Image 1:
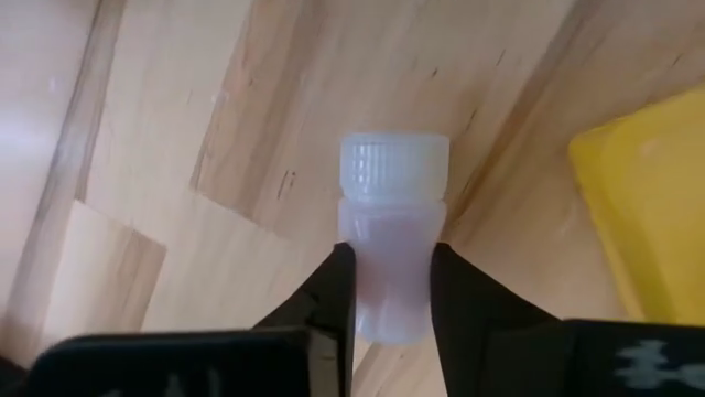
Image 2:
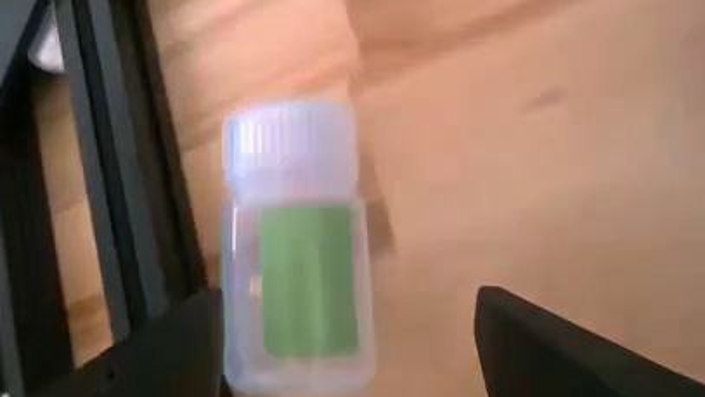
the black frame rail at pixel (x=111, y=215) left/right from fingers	6.0 cm to the left
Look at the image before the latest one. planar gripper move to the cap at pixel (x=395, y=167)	0.1 cm to the right / 2.9 cm up
